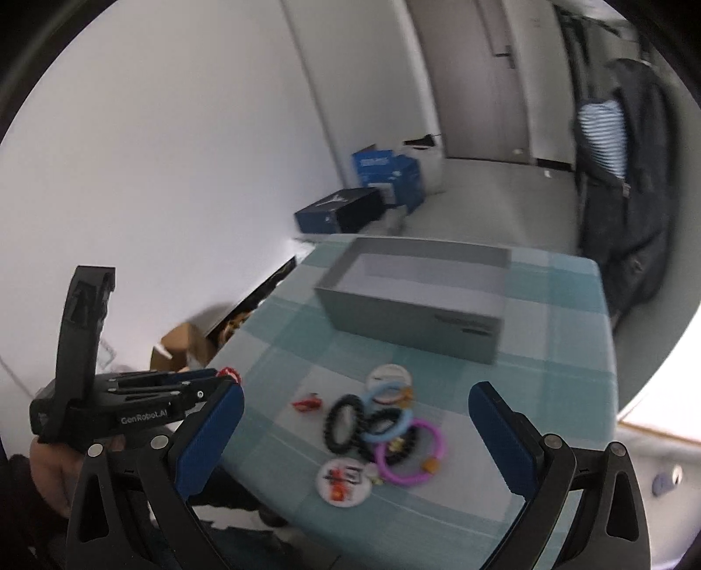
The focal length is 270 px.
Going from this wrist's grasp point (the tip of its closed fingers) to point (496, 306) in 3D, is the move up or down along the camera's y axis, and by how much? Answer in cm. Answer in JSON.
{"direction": "up", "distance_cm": 3.4}

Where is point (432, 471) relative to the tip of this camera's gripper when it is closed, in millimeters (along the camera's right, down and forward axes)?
(52, 82, 30)

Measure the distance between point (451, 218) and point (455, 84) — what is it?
1.524m

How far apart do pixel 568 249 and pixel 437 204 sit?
0.803m

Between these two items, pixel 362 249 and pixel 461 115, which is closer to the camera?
pixel 362 249

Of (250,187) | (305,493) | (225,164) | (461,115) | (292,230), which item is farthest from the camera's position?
(461,115)

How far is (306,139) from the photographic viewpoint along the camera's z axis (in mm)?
1105

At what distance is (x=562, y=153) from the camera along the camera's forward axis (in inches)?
58.10

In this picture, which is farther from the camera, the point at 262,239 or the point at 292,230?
the point at 292,230

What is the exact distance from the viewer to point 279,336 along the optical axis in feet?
1.052

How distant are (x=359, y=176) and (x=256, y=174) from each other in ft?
2.110

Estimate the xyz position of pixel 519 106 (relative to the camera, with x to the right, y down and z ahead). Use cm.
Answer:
(131.6, -160.8, 145.2)

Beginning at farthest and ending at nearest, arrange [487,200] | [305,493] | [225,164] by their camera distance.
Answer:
[487,200]
[225,164]
[305,493]

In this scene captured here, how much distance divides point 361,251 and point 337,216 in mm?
755

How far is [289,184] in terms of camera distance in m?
1.112

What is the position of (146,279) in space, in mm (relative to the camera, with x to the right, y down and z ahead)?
(-740, -85, 729)

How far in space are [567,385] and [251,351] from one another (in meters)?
0.343

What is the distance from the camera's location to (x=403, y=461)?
7.15 inches

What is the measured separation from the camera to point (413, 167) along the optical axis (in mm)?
1339

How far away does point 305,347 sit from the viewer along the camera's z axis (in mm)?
298

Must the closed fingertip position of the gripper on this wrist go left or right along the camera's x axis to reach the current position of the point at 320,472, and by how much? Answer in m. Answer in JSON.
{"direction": "left", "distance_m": 0.031}

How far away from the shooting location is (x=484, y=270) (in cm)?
26.5

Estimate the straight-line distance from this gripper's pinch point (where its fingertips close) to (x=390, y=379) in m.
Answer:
0.119

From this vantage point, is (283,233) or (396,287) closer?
(396,287)

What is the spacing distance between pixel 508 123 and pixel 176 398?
2.572 metres

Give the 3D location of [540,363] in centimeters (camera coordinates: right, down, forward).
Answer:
(16.6, 5.4, 20.2)

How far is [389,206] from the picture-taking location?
4.686 feet
